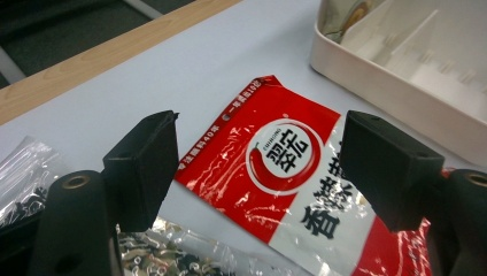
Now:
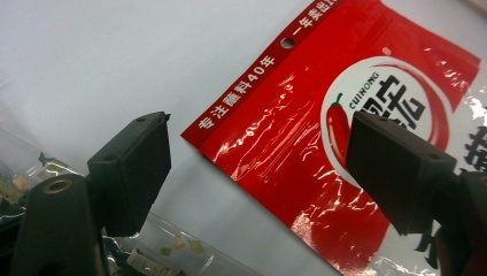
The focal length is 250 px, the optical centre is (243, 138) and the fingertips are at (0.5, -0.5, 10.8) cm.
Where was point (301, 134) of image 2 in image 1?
[236, 167]
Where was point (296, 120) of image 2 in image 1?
[232, 160]
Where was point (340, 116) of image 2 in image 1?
[257, 155]
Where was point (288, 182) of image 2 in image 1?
[229, 195]
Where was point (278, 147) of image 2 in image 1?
[223, 177]
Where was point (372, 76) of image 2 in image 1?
[277, 130]
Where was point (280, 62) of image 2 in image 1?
[222, 128]
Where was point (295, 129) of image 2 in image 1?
[232, 165]
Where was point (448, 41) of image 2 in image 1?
[323, 106]
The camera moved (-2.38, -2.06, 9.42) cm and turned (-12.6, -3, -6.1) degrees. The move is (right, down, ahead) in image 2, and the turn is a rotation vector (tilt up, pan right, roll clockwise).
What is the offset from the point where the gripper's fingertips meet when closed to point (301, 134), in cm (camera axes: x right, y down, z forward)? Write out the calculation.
Match in image 1: (236, 167)
Lens distortion: small
Without the rotation = (236, 167) rotated by (12.6, 3, 6.1) degrees = (249, 112)
Parallax in x = 249 − 301 = -52 px
Pixels from centre = 249 − 243 = 6 px
Depth = (focal length × move right − pixels from centre × move ahead) ÷ parallax = (250 × (-2.38) − 6 × 9.42) ÷ (-52) = (-595 − 56.52) ÷ (-52) = -651.52 ÷ (-52) = 12.5 cm
Right of the camera = (x − centre x) × depth ÷ focal length = (301 − 243) × 12.5 ÷ 250 = 2.9 cm
Down from the camera = (y − centre y) × depth ÷ focal length = (134 − 138) × 12.5 ÷ 250 = -0.2 cm
Offset = (right, down, depth) − fingertips = (2.9, -0.2, 12.5) − (0.5, -0.5, 10.8) = (2.4, 0.3, 1.7) cm
Between the fingers? no
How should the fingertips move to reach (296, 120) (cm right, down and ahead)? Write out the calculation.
Match in image 1: (232, 160)
Lens distortion: small
Without the rotation = (232, 160) rotated by (12.6, 3, 6.1) degrees = (246, 104)
Parallax in x = 246 − 296 = -50 px
Pixels from centre = 246 − 243 = 3 px
Depth = (focal length × move right − pixels from centre × move ahead) ÷ parallax = (250 × (-2.38) − 3 × 9.42) ÷ (-50) = (-595 − 28.26) ÷ (-50) = -623.26 ÷ (-50) = 12.5 cm
Right of the camera = (x − centre x) × depth ÷ focal length = (296 − 243) × 12.5 ÷ 250 = 2.6 cm
Down from the camera = (y − centre y) × depth ÷ focal length = (120 − 138) × 12.5 ÷ 250 = -0.9 cm
Offset = (right, down, depth) − fingertips = (2.6, -0.9, 12.5) − (0.5, -0.5, 10.8) = (2.1, -0.4, 1.7) cm
Between the fingers? no
